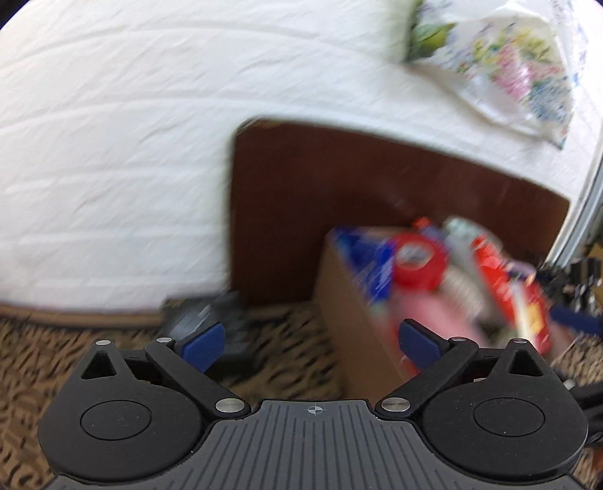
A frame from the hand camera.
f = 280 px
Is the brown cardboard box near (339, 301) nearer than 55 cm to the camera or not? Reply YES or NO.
YES
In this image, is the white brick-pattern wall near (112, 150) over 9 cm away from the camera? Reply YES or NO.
YES
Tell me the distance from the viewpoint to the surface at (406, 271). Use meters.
0.263 m
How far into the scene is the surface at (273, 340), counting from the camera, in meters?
0.344 m
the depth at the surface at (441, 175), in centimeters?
36.0 cm
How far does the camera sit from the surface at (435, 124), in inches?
13.1 in
